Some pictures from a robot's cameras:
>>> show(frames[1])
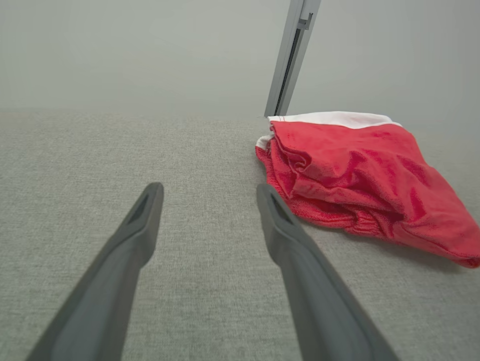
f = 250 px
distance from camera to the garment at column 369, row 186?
Maybe 0.187 m.

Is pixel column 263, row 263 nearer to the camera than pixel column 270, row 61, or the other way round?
It looks like pixel column 263, row 263 is nearer.

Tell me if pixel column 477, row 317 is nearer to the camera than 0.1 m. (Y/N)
N.

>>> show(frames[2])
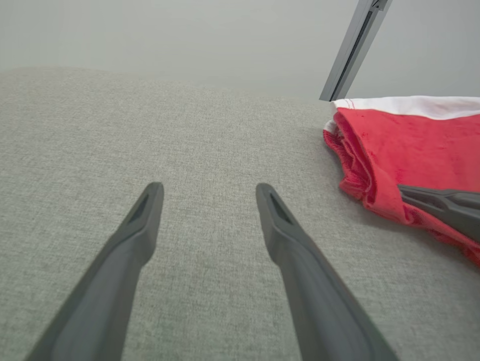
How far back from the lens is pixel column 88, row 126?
0.220 m.

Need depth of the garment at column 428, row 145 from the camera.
Approximately 0.207 m.

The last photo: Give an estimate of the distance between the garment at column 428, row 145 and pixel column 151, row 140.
Around 0.234 m, point to point.

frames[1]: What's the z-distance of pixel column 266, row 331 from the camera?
Estimated at 0.144 m.

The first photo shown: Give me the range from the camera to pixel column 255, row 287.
Maybe 0.162 m.

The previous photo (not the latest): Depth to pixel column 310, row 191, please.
It's 0.190 m away.

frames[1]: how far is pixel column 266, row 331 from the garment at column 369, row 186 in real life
Looks like 0.122 m.

